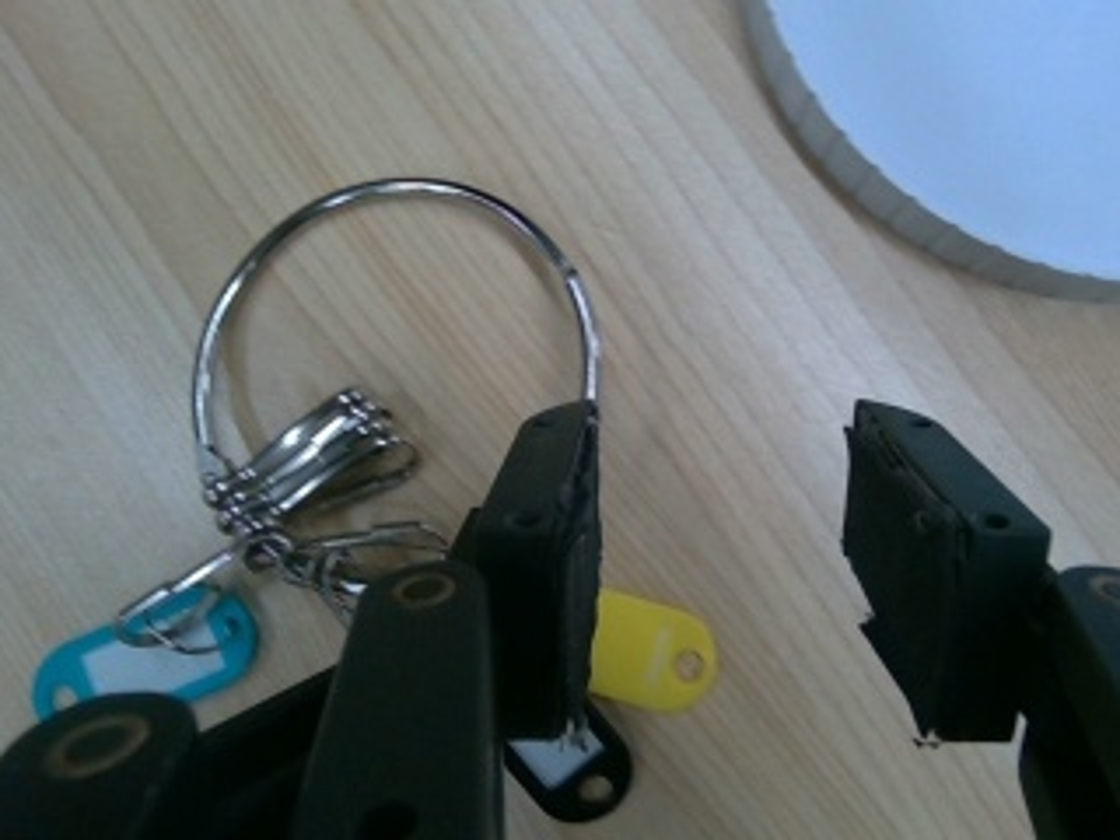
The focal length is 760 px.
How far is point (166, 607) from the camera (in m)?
0.156
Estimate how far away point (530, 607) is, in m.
0.075
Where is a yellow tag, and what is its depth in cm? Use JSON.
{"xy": [652, 656], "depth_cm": 16.1}
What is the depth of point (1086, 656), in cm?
6.2
